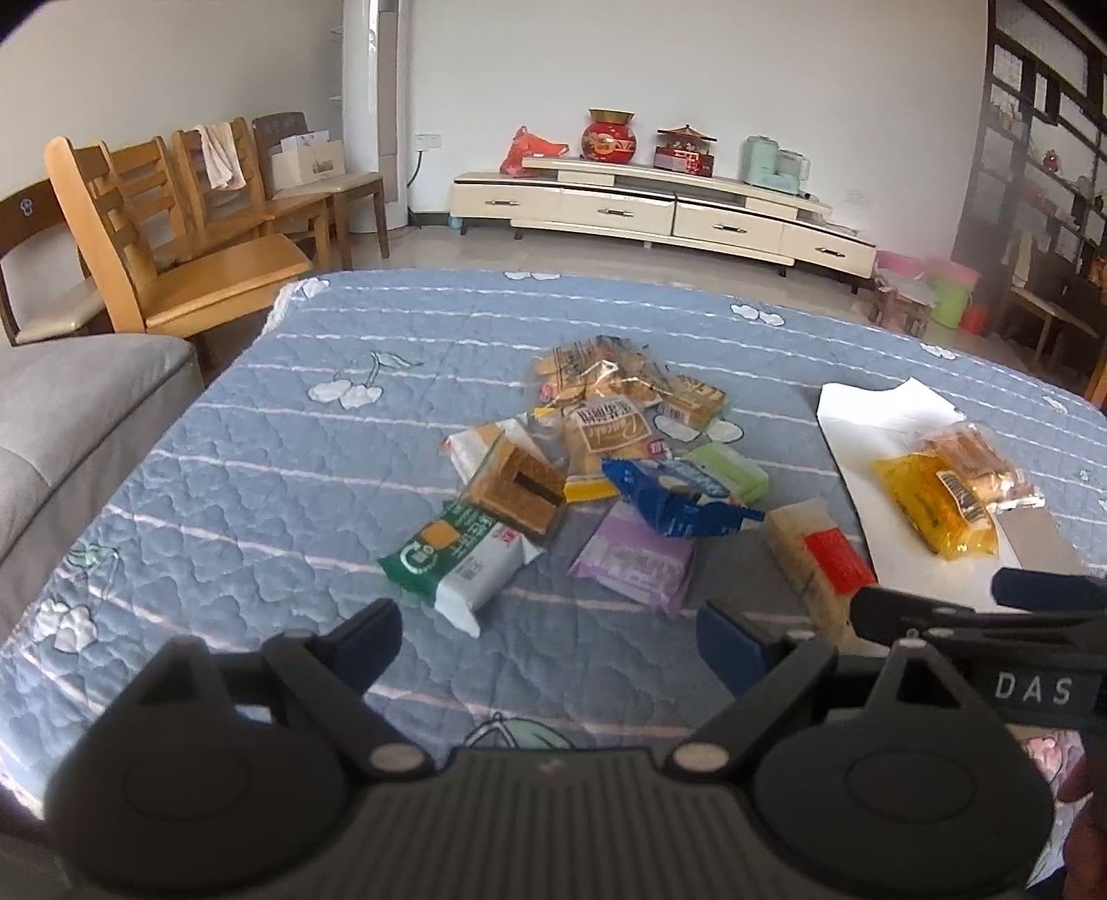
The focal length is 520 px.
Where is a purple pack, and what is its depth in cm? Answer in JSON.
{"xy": [628, 557], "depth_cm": 25.5}
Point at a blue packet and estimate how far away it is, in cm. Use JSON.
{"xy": [674, 495], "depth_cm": 24.0}
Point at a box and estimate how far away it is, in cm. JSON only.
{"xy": [297, 167], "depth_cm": 167.4}
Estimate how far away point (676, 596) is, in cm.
24.6
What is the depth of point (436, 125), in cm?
233.8
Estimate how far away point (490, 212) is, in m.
2.453
